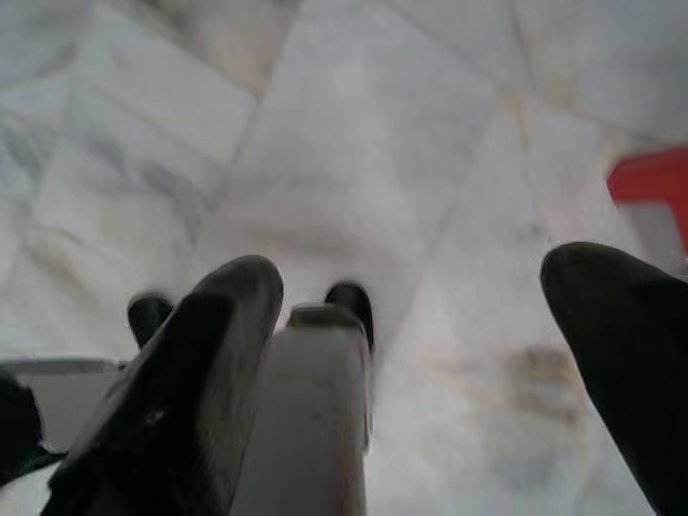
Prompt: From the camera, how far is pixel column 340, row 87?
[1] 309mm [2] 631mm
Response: 2

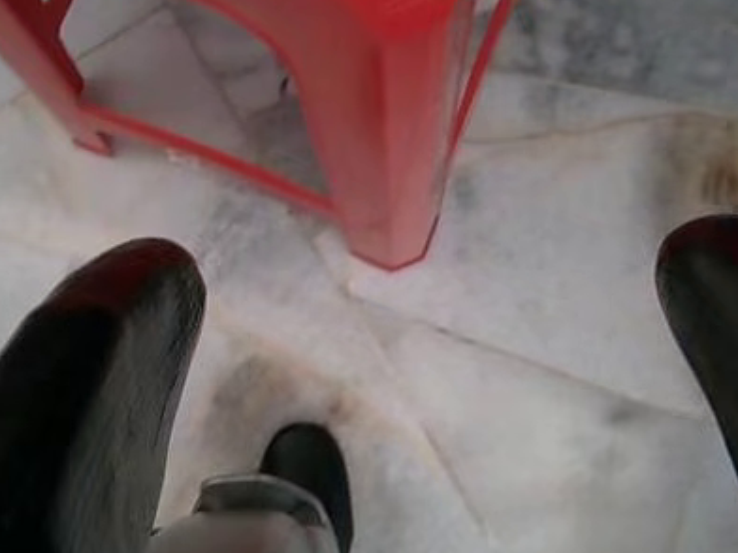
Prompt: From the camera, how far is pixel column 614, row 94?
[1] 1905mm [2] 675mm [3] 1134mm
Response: 2

